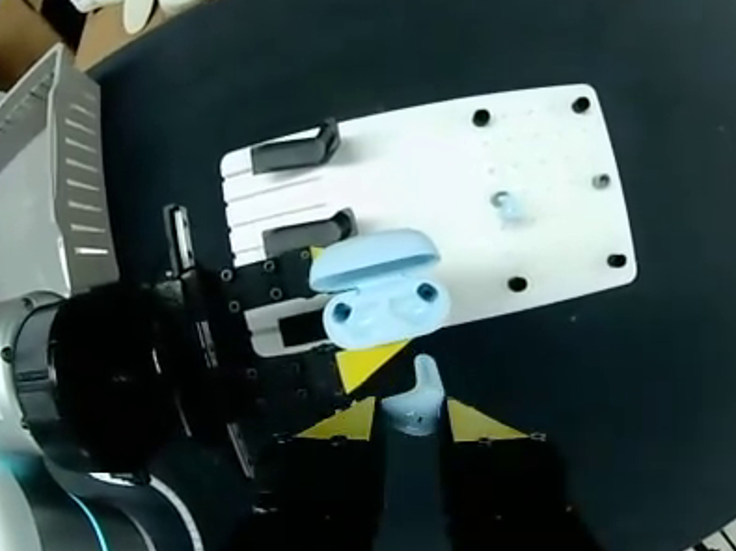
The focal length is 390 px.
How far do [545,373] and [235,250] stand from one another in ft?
0.83

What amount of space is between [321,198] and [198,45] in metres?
0.20

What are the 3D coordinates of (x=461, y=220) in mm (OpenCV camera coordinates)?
(64, -38, 263)

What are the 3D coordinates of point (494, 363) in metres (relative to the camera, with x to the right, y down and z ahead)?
(0.092, 0.067, 0.275)

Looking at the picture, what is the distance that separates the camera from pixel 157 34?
304 millimetres

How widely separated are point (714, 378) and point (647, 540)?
0.19m

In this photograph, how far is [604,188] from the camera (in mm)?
246

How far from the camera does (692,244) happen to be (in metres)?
0.24

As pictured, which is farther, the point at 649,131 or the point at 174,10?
the point at 174,10

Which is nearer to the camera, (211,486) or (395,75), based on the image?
(395,75)

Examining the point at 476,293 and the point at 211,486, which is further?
the point at 211,486

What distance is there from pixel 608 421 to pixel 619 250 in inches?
5.67

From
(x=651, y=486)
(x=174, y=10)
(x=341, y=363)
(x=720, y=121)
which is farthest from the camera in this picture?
(x=174, y=10)

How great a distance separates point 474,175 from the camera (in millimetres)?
260

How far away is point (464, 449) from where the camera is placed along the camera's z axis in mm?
86

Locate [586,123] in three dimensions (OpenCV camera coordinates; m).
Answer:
(0.161, -0.113, 0.245)

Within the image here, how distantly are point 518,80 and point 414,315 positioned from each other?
8.67 inches

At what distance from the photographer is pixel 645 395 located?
0.26 meters

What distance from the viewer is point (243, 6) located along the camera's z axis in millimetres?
288

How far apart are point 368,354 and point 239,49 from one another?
28.6 cm

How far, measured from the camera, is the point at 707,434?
0.25m

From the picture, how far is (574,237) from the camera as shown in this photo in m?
0.25

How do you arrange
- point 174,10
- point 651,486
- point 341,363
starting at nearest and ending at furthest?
point 341,363
point 651,486
point 174,10
